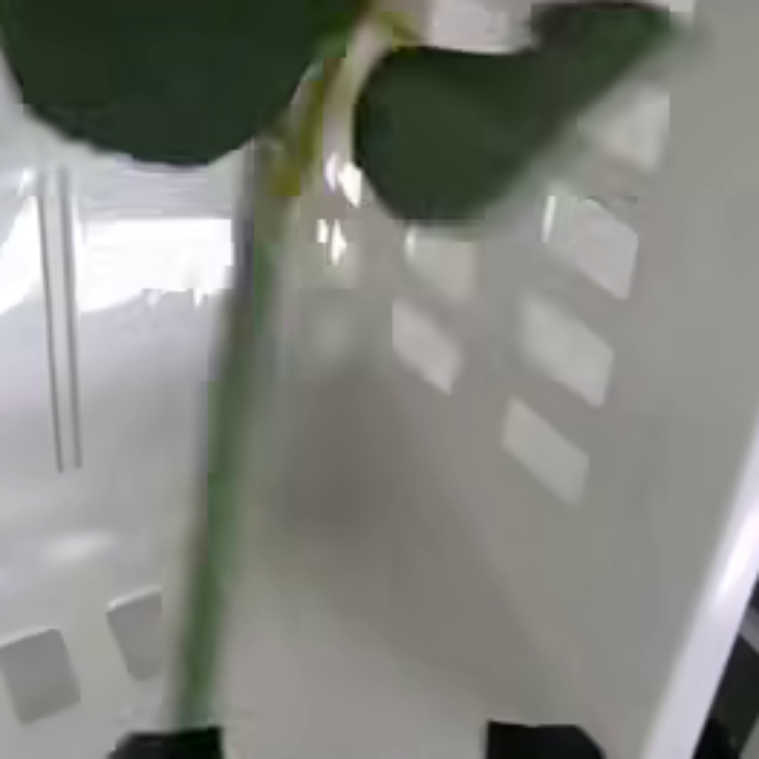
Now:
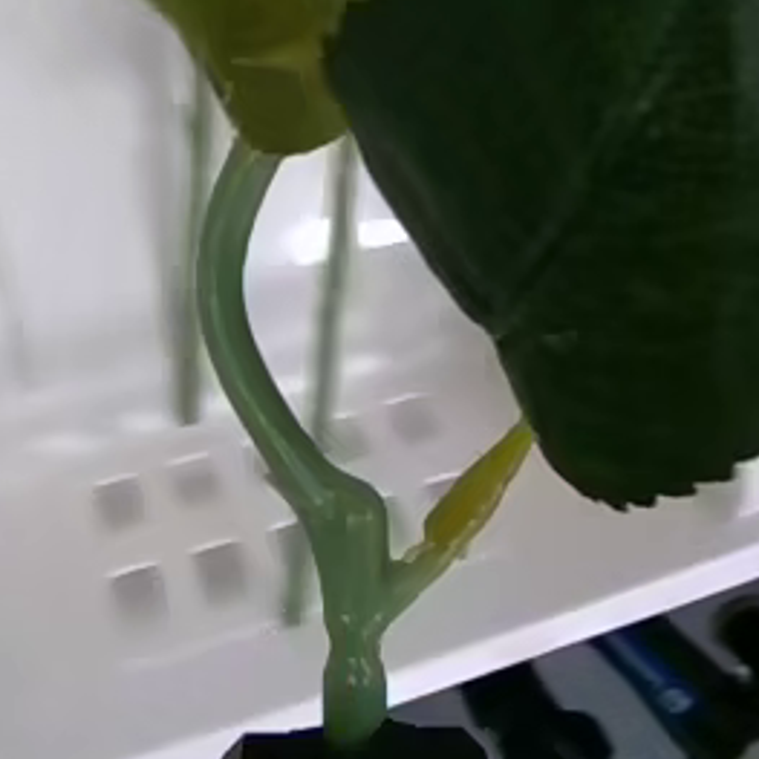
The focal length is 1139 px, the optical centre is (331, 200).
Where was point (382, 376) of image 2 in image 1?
[105, 573]
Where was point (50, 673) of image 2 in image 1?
out of view
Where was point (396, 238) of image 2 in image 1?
[143, 377]
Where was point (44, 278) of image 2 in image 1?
out of view
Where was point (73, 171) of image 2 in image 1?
out of view
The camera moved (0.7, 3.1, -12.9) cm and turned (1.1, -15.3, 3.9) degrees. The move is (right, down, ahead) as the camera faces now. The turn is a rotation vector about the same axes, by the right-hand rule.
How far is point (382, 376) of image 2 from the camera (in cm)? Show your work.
Same point in image 1: (105, 573)
Lens distortion: small
Without the rotation = (105, 573) rotated by (-1.1, 15.3, -3.9) degrees = (438, 596)
Shift in y = 596 - 376 = 220 px
Pixels from centre = 596 - 200 = 396 px
Depth = (focal length * move down - pixels from centre * move ahead) / shift = (1139 * 3.1 - 396 * (-12.9)) / 220 = (3530.9 - (-5108.4)) / 220 = 8639.3 / 220 = 39.3 cm
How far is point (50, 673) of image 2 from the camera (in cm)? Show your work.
Same point in image 1: out of view, so can't triangulate
Estimated depth: about 31.3 cm
